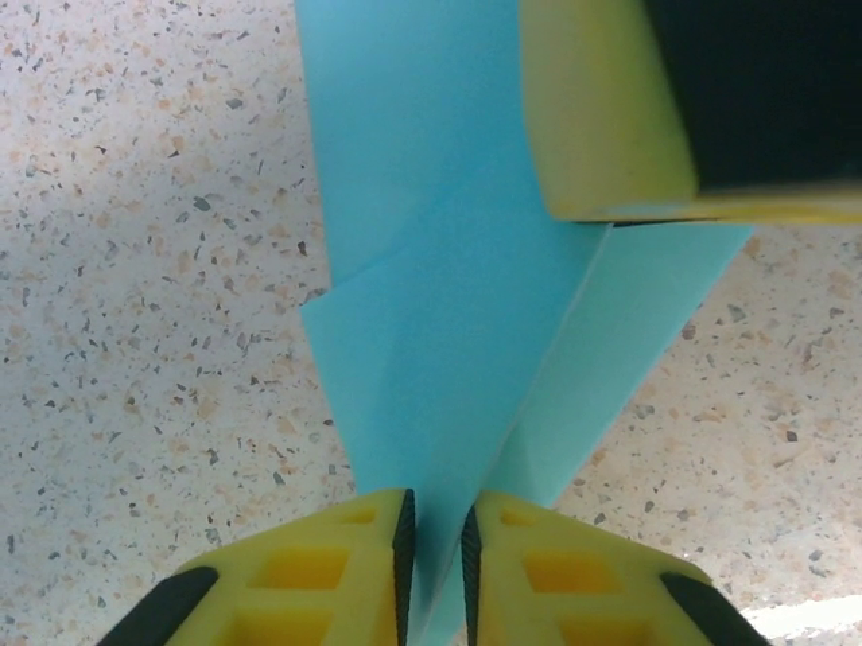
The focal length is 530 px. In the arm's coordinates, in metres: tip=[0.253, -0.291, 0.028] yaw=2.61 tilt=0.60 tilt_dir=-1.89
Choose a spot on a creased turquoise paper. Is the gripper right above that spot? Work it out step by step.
Creased turquoise paper: pixel (431, 323)
Going straight down, the gripper lands at: (441, 508)
Gap right in the image ≈ -0.003 m
Gap up in the image ≈ 0.035 m
Image right, in the arm's axes = (cos(yaw), sin(yaw)) = (cos(2.61), sin(2.61)) = (-0.862, 0.507)
Image up, in the arm's axes = (-sin(yaw), cos(yaw)) = (-0.507, -0.862)
Move = gap right × image right + gap up × image up = -0.003 × (-0.862, 0.507) + 0.035 × (-0.507, -0.862) = (-0.015, -0.032) m
Goal = tip + move = (0.253, -0.291) + (-0.015, -0.032) = (0.238, -0.323) m
Length of the move = √((-0.015)² + (-0.032)²) = 0.035 m
Lined up (within 0.02 m)? 0.035 ≥ 0.02, so no
